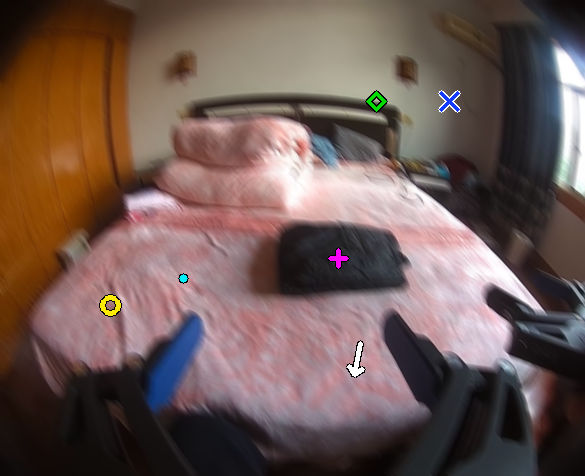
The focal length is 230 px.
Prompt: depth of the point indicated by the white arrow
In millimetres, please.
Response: 337 millimeters.

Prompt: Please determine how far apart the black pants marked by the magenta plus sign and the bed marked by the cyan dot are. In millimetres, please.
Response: 399 millimeters.

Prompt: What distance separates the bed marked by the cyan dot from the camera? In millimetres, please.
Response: 540 millimeters.

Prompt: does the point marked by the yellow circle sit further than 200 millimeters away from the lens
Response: Yes.

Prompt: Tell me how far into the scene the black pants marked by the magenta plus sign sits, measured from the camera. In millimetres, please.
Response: 501 millimeters.

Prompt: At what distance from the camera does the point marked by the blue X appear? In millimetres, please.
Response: 1580 millimeters.

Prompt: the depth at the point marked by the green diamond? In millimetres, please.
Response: 1711 millimeters.

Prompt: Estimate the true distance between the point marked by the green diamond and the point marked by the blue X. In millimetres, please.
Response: 939 millimeters.

